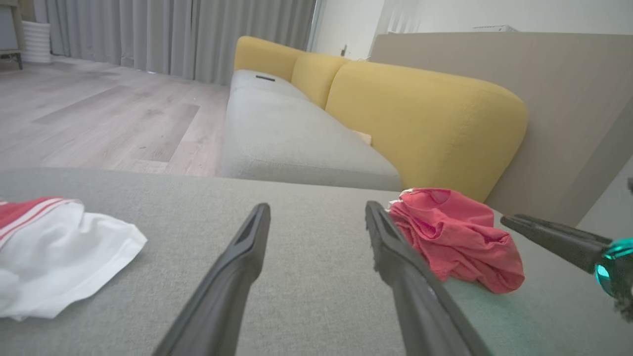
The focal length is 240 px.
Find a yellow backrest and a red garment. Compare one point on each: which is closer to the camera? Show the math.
Yellow backrest: at (442, 120), depth ~ 74.5 cm
Red garment: at (442, 220), depth ~ 30.2 cm
Comparison: 30.2 < 74.5
Answer: red garment
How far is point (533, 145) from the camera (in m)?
0.768
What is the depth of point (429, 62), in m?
1.238
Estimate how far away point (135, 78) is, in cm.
251.9
